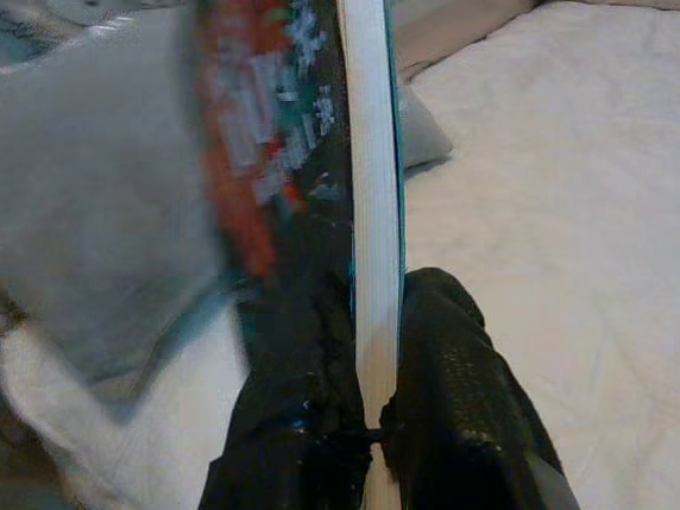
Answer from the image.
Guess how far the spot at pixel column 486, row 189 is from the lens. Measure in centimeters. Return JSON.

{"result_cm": 46.6}

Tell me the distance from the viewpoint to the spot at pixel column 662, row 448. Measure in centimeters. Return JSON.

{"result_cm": 26.3}

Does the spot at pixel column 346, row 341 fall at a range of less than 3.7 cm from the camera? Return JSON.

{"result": false}

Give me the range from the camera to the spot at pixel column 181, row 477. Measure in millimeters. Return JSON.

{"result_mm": 296}

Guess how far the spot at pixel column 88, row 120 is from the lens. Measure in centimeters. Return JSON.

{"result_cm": 30.6}

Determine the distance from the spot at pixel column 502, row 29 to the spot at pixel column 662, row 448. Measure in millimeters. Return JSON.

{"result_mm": 806}

